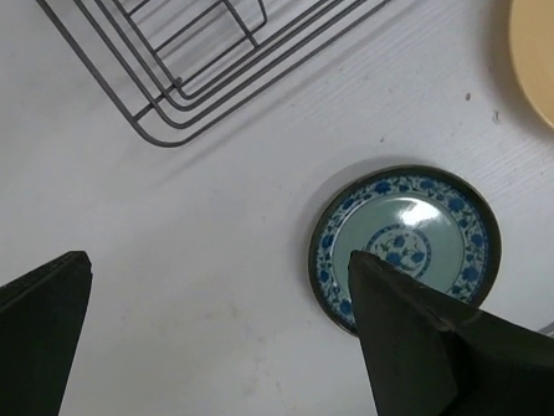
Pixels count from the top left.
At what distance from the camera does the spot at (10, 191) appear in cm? It's 37.7 centimetres away.
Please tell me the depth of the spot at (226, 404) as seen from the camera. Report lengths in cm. Roughly 43.8 centimetres.
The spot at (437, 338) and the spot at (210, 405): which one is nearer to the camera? It looks like the spot at (437, 338) is nearer.
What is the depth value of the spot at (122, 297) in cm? It's roughly 40.6 centimetres from the lens.
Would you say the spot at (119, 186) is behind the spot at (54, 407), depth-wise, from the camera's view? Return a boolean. true
